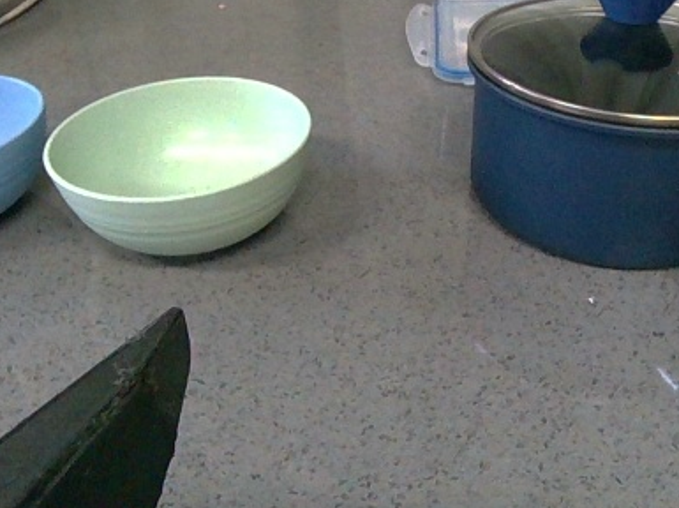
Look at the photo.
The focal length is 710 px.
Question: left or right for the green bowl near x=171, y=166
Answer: Pretty sure it's left.

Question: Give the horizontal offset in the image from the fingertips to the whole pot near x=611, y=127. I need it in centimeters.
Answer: Roughly 8.0 centimeters to the right for the whole pot near x=611, y=127.

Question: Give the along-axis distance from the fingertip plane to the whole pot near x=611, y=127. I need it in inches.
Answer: Estimated 7.8 inches.

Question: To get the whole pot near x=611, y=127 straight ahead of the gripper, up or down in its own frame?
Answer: In the gripper's own frame, the vertical direction toward the whole pot near x=611, y=127 is down.

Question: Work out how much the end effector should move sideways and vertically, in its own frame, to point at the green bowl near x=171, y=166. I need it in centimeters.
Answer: The sideways and vertical offset from the gripper's axis to the green bowl near x=171, y=166 is 14.8 centimeters to the left and 13.6 centimeters down.

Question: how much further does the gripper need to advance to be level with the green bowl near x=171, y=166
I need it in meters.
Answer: 0.284 meters from the fingertips.

